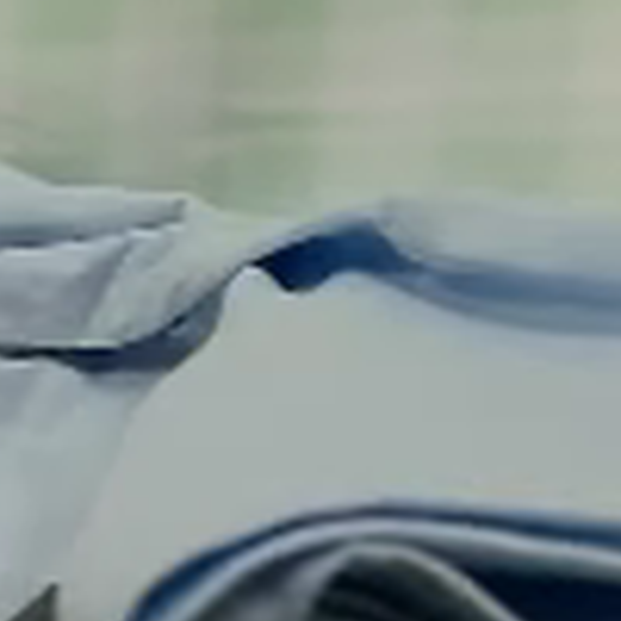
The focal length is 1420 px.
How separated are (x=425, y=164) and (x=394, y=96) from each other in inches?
0.97

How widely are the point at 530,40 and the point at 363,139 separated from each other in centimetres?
5.8

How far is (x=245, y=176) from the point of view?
0.47 meters

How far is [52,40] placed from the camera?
503 millimetres

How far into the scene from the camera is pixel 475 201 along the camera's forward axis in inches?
17.61

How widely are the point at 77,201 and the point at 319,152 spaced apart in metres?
0.08

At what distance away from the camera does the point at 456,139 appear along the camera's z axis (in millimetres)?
452

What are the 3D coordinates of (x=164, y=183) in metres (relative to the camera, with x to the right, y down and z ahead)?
(-0.049, -0.043, 0.482)

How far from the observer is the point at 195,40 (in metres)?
0.48

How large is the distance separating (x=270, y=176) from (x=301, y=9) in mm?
56

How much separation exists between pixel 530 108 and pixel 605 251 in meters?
0.05

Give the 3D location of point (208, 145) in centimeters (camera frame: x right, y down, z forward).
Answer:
(-3.4, -5.5, 47.9)

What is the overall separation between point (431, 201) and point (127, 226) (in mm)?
100

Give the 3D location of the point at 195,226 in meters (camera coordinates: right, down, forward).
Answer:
(-0.037, -0.028, 0.467)

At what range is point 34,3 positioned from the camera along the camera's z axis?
0.51 m

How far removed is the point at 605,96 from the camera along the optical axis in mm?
440

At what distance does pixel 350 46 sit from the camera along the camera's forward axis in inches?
18.36

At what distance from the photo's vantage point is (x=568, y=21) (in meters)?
0.45
